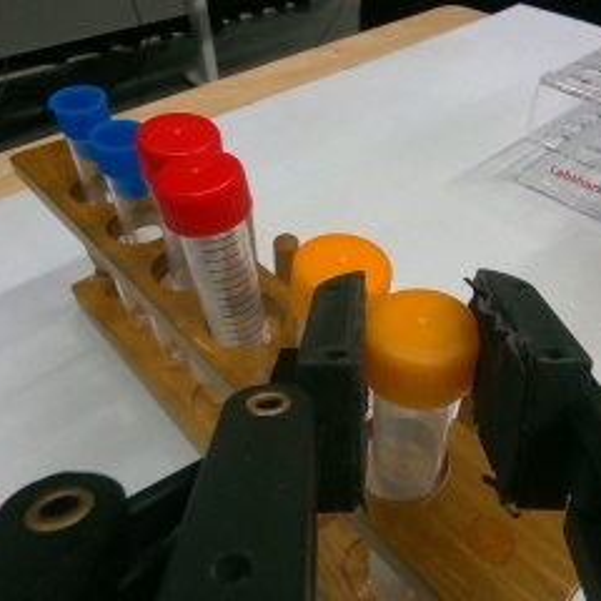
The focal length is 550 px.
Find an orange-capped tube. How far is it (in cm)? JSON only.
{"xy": [421, 331], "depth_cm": 8.7}
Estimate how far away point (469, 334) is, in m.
0.088
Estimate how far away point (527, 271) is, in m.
0.304
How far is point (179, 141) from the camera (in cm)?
13.4
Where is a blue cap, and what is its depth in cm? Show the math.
Pixel: (78, 101)
Edges: (58, 123), (106, 96)
Size in pixels = √((106 - 58)² + (123 - 96)²) = 55 px
Real size ≈ 1.7 cm
Depth = focal length · real size / size in pixels = 550 · 1.7 / 55 = 17.0 cm
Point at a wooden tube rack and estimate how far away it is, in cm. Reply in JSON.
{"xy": [472, 554], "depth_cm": 11.2}
